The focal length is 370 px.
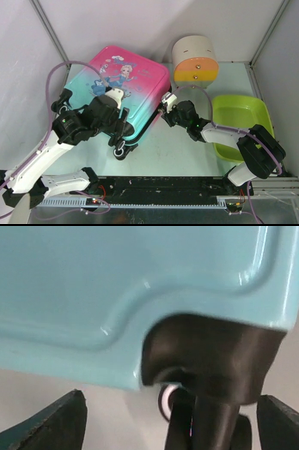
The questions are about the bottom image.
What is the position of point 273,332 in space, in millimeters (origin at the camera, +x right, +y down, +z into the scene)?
(60, -2, 176)

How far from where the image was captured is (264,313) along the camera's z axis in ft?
0.556

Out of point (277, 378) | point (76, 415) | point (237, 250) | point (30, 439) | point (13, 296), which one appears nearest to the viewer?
point (30, 439)

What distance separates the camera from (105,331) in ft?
0.603

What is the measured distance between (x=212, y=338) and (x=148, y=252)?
5.2 centimetres

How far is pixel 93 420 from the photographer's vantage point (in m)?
0.427

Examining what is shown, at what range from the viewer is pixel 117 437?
42.4 cm

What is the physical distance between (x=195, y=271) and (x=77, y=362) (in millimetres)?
73

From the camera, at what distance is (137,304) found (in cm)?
18.1

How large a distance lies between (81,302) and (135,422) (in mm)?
262

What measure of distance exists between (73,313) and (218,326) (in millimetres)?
71

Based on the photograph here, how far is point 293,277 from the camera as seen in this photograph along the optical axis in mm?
167

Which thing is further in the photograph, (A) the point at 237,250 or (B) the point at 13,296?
(B) the point at 13,296

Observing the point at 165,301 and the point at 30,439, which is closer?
the point at 30,439

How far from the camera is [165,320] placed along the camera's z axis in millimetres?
180

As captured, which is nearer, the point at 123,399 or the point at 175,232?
the point at 175,232

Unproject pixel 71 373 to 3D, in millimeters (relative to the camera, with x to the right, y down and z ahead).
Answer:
(-38, 18, 186)

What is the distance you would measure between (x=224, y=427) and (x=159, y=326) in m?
0.065

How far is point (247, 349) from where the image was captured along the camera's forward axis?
0.175 meters

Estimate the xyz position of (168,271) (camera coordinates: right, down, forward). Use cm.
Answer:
(1.0, -3.2, 17.8)

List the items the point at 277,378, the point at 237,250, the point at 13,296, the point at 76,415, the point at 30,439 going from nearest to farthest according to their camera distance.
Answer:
the point at 30,439
the point at 76,415
the point at 237,250
the point at 13,296
the point at 277,378

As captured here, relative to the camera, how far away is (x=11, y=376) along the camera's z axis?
1.440 feet
